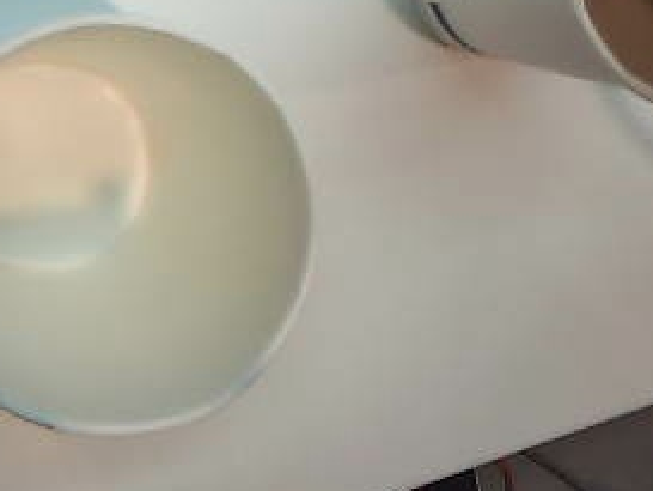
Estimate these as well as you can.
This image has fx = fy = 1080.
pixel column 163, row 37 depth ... 0.183 metres.
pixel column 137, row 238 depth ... 0.266 metres.
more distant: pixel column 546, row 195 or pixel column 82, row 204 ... Pixel column 546, row 195.
